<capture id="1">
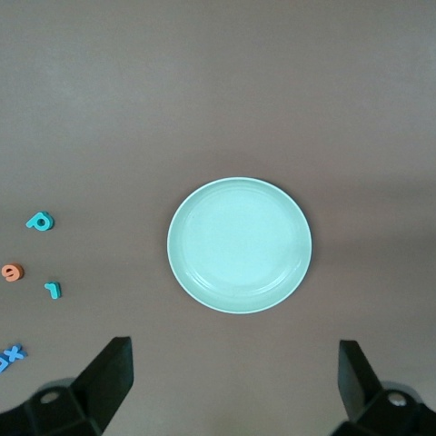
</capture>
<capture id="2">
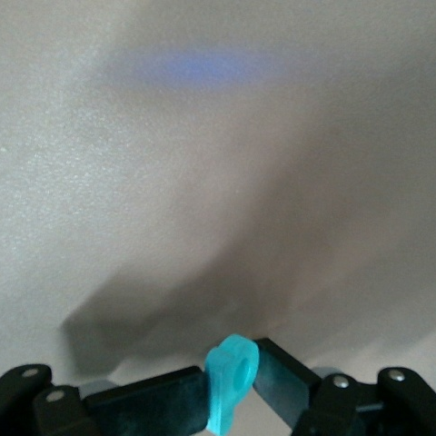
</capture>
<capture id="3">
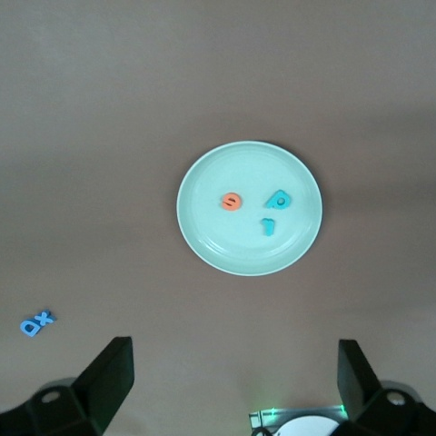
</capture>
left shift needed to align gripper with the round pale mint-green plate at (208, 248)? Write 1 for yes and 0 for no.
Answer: 1
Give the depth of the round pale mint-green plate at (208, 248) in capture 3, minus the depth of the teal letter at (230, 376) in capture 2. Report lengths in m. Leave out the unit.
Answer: 0.396
